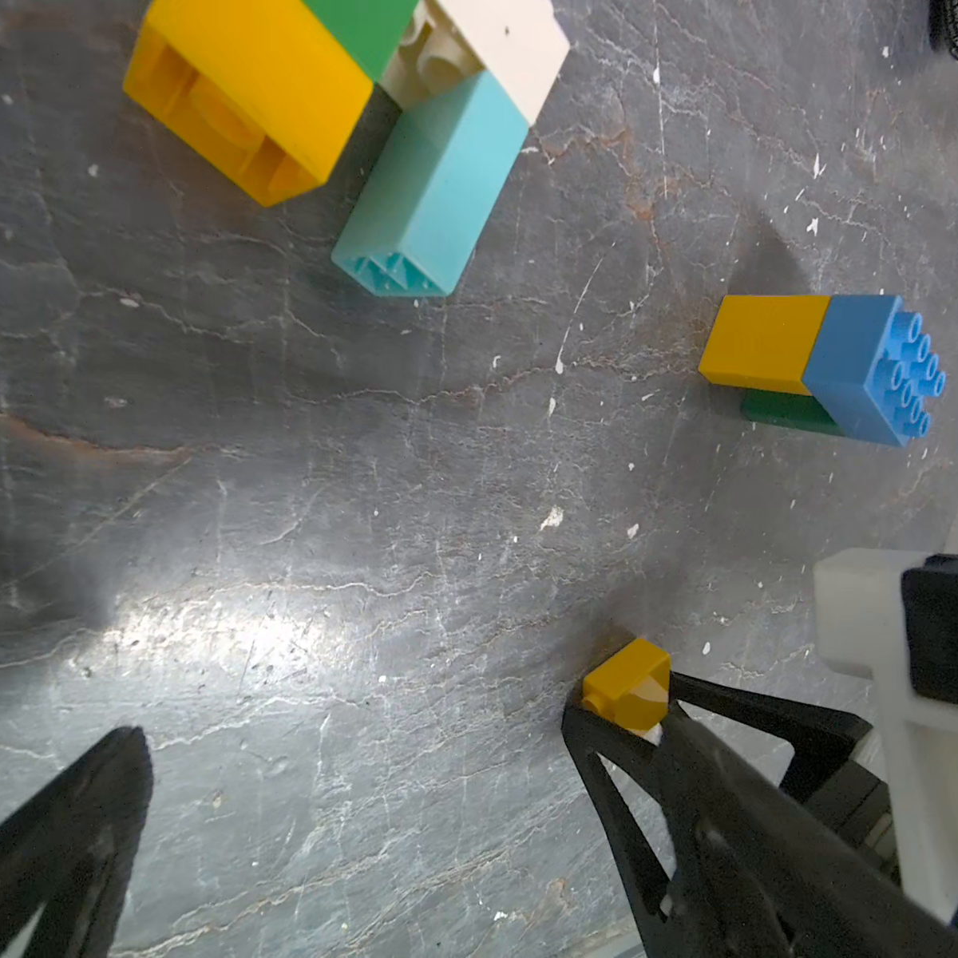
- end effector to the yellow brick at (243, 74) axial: 0.04 m.
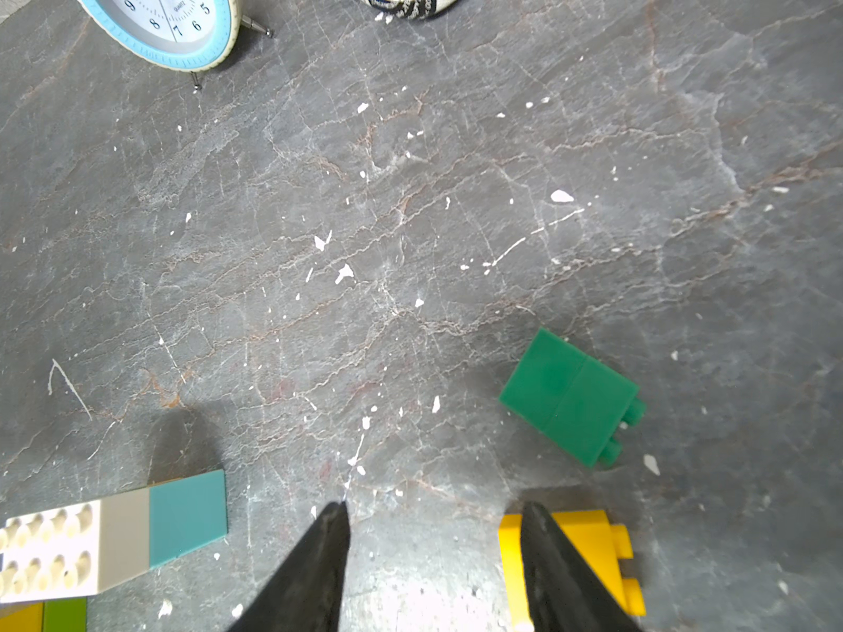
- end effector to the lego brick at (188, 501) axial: 0.05 m.
